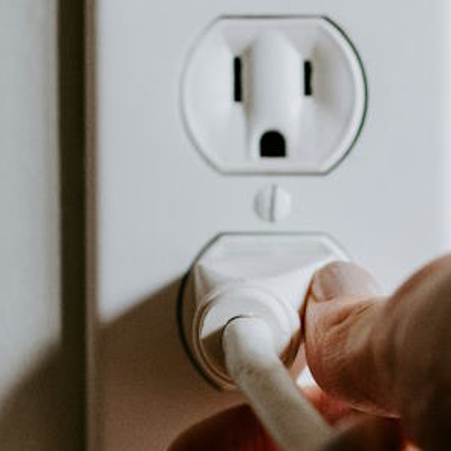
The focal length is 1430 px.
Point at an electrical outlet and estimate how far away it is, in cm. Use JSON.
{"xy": [274, 95], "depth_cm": 26.5}
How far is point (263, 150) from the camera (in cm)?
27.0
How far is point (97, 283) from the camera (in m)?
0.269
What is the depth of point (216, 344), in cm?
24.9
